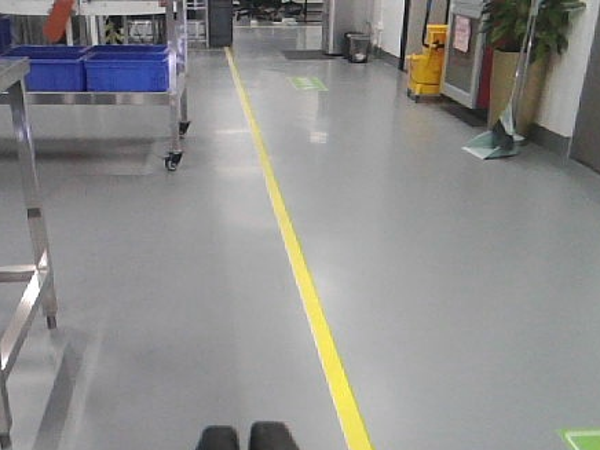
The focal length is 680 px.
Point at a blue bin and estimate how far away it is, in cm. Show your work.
Pixel: (112, 72)
Edges: (85, 70), (166, 73)
Size in the image = √((166 − 85)² + (73 − 70)²) = 81 px
Physical size ≈ 40.9 cm
Depth = focal length × physical size / size in the image = 680 × 40.9 / 81 = 343.4 cm
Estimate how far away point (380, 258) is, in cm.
253.9
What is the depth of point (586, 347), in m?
1.97
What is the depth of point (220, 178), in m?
3.41
